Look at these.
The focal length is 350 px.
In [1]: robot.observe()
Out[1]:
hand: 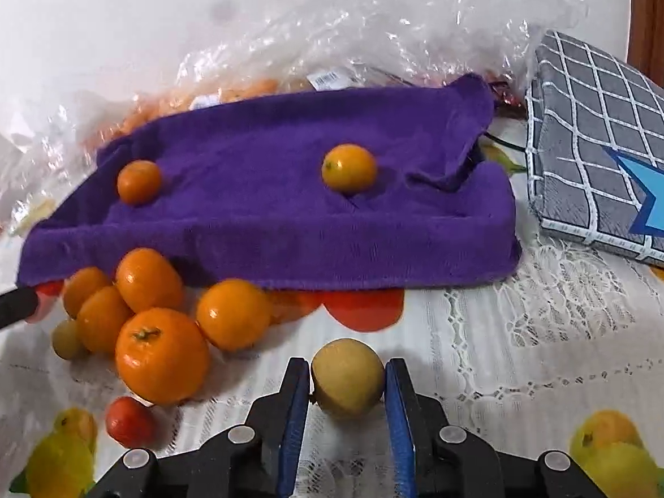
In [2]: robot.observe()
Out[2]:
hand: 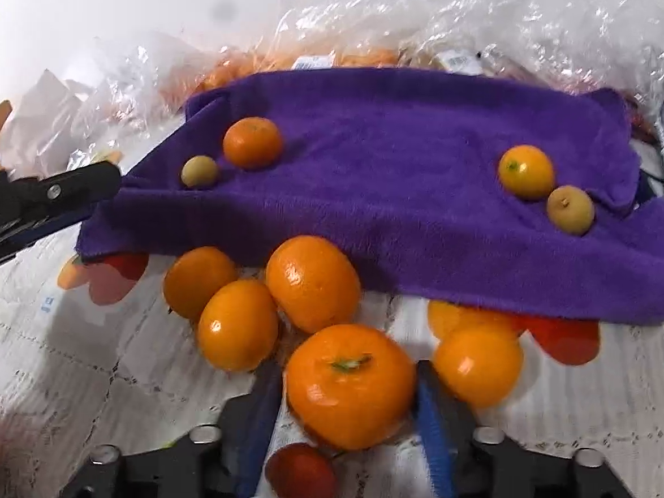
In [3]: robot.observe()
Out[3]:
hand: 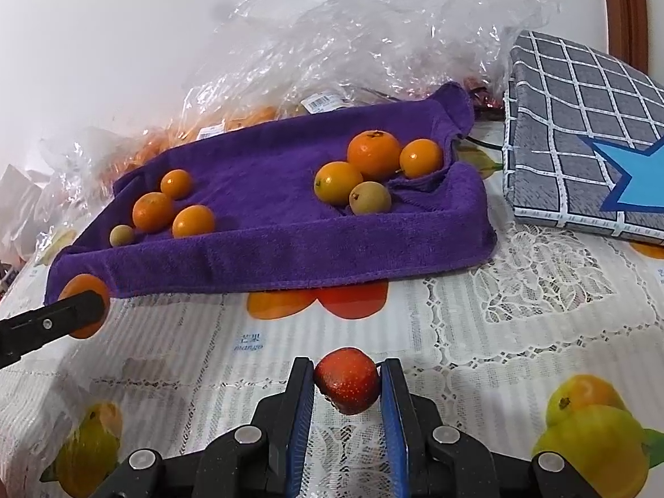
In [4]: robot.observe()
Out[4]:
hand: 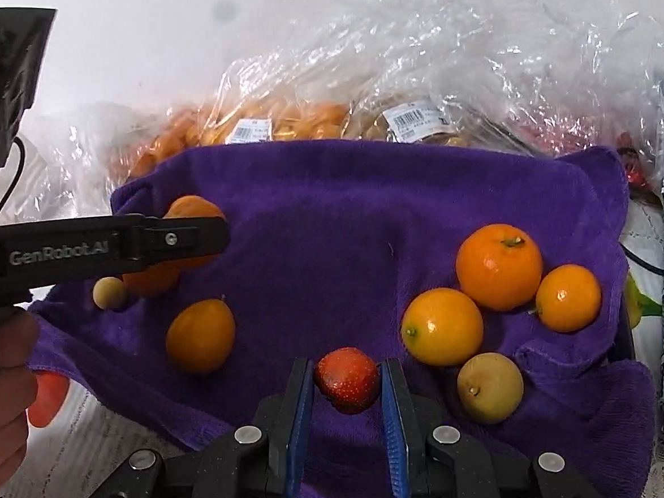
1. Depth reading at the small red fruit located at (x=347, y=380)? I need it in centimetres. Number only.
11.0
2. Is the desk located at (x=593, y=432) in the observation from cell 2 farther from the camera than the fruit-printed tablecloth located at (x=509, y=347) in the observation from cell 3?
No
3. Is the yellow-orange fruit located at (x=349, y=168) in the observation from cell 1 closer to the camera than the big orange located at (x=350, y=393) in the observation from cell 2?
No
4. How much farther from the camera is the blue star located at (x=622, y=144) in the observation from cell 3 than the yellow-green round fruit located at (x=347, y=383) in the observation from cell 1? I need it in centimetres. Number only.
10.3
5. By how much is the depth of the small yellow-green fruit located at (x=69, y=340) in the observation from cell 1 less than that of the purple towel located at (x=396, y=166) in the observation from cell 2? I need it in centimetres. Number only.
6.8
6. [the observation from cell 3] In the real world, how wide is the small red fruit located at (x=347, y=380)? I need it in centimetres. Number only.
2.3
